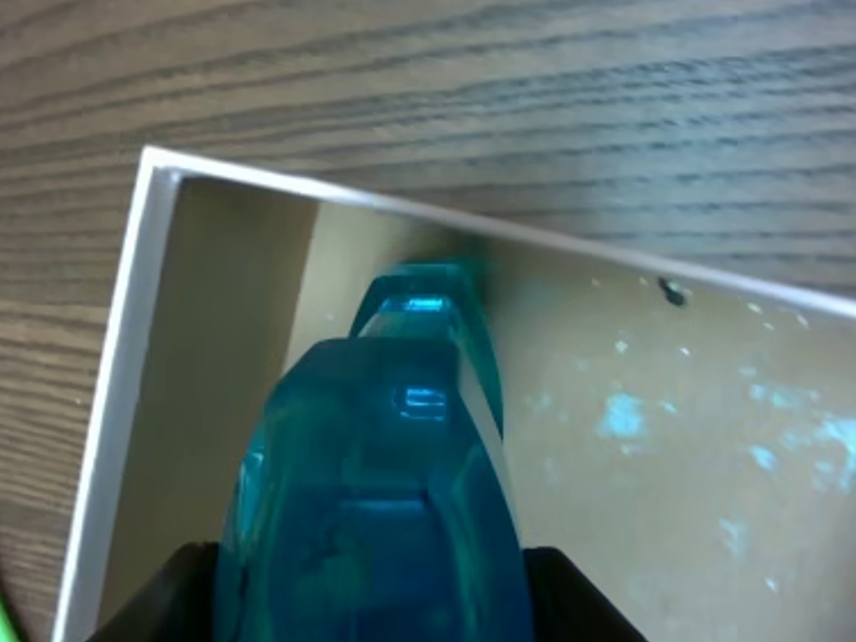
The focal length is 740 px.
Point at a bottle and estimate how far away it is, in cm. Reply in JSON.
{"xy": [369, 629], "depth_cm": 6.9}
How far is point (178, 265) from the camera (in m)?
0.141
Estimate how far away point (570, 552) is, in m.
0.217
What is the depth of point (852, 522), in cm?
20.0
